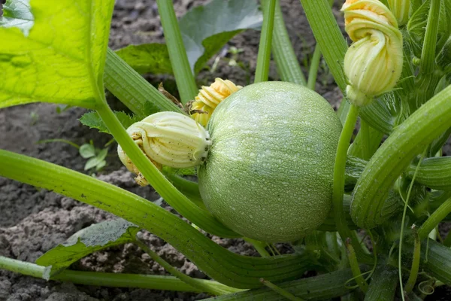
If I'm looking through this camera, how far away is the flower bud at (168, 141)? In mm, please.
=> Roughly 697mm
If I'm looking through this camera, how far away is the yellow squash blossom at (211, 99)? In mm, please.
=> Roughly 771mm
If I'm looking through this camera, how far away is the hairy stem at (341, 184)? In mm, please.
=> Roughly 682mm
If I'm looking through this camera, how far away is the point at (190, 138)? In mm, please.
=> Roughly 701mm
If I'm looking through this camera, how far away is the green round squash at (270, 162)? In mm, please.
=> Roughly 691mm
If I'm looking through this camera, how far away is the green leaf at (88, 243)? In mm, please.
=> Roughly 744mm
